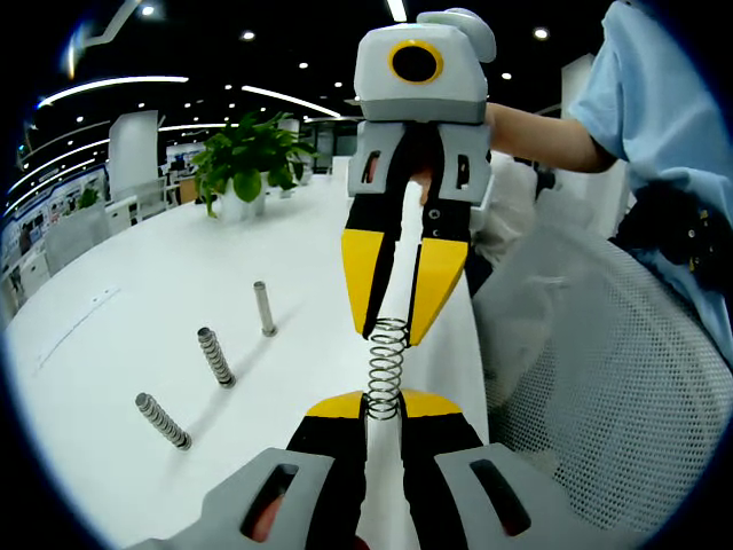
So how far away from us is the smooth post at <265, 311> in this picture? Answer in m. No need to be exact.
~0.22 m.
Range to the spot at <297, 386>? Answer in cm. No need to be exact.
~18 cm.
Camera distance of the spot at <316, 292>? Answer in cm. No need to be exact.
~31 cm.
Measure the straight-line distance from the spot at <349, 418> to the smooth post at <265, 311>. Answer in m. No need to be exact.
~0.17 m.
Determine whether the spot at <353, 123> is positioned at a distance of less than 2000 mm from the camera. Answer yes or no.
No.
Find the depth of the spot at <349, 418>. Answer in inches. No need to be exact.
~3 in.
